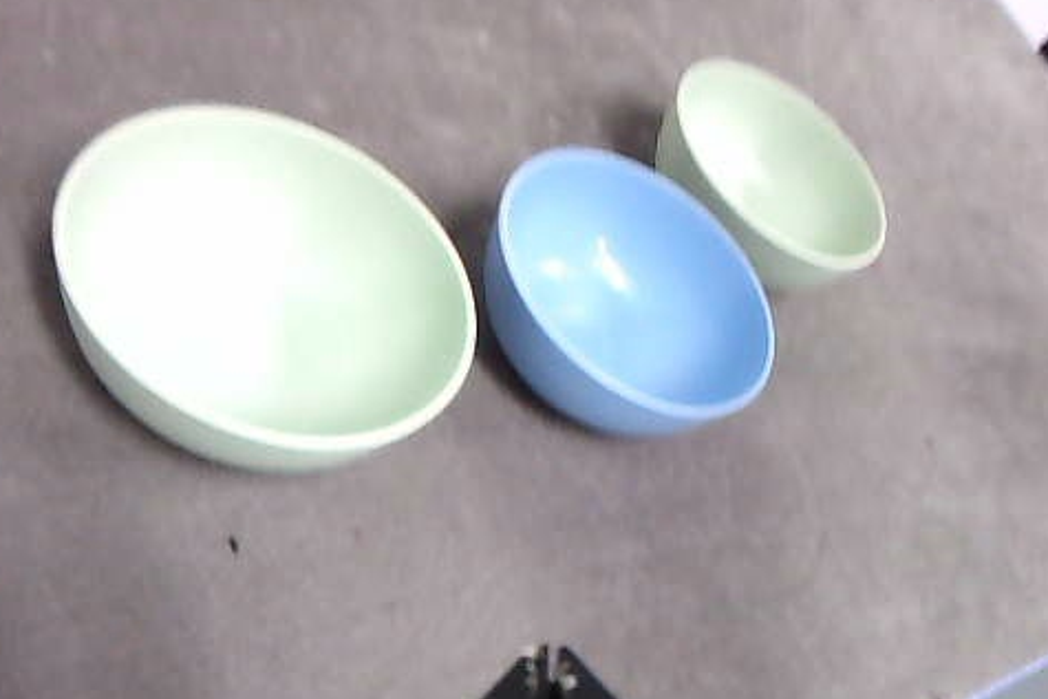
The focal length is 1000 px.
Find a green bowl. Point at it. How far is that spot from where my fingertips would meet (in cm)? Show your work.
Where the fingertips would meet: pixel (547, 681), depth ≈ 13.3 cm
Green bowl: pixel (749, 146), depth ≈ 58.4 cm
Forward = object depth - fingertip depth = 58.4 - 13.3 = 45.1 cm
Right of the fingertips ≈ 11.7 cm
Down from the fingertips ≈ -22.1 cm
Distance = √(forward² + right² + down²) = √(45.1² + 11.7² + (-22.1)²) = 51.6 cm
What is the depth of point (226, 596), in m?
0.326
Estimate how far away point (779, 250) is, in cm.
49.6
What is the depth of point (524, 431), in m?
0.426
